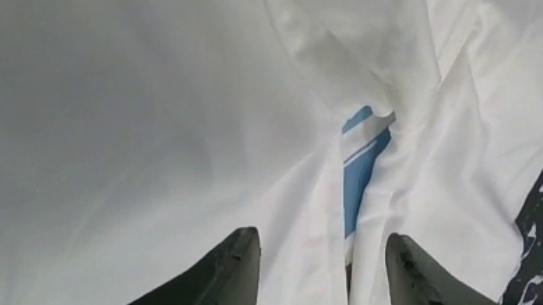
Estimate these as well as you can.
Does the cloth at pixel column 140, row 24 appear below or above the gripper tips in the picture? Above.
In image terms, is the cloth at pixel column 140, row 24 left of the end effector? Yes.
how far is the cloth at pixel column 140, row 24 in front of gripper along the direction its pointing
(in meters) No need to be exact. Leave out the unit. 0.03
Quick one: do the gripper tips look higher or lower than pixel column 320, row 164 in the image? Lower.
